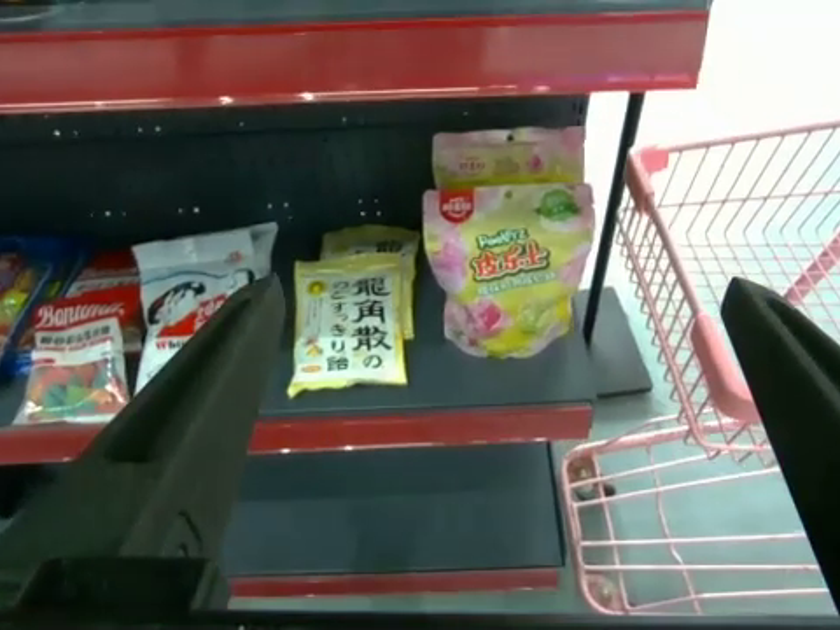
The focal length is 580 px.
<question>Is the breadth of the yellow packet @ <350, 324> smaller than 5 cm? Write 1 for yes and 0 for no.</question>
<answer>0</answer>
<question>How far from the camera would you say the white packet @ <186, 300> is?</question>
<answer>67.6 cm</answer>
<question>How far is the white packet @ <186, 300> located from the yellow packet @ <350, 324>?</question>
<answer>19.8 cm</answer>
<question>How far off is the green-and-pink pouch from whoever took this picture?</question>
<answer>57.9 cm</answer>
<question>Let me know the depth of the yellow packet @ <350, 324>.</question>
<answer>67.1 cm</answer>
